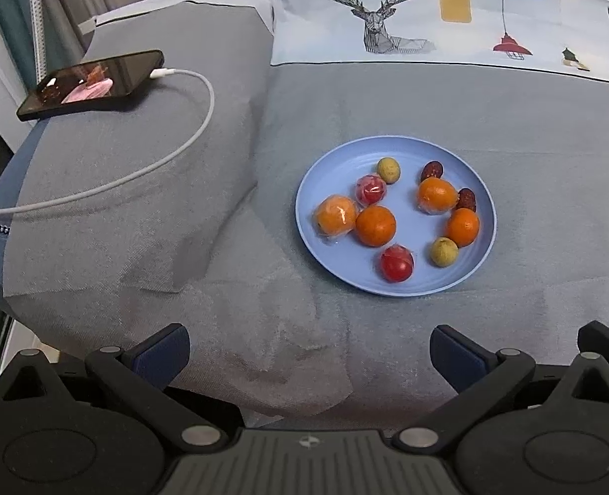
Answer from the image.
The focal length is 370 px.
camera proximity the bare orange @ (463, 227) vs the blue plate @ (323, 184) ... the bare orange
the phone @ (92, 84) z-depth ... 277 mm
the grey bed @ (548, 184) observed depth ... 367 mm
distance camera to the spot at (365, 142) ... 400 mm
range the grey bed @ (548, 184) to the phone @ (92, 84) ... 500 mm
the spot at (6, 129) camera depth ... 718 mm
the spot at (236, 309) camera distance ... 273 mm
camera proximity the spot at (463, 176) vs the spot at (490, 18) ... the spot at (463, 176)
